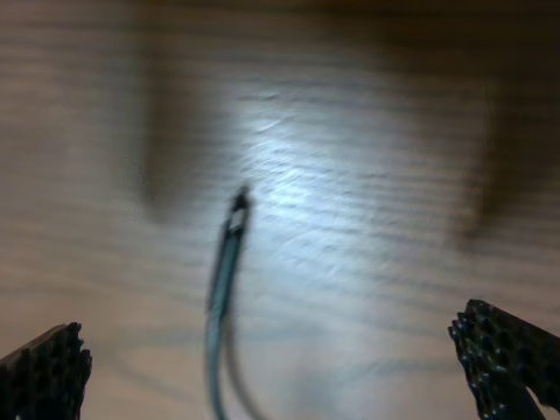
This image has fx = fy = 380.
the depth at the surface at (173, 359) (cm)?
approx. 15.8 cm
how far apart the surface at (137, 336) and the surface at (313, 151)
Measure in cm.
approx. 11.0 cm
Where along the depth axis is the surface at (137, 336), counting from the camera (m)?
approx. 0.152 m
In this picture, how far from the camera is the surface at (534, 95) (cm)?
approx. 8.5 cm
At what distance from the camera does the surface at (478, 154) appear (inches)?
approx. 3.7 in
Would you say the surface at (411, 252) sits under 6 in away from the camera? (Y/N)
Y
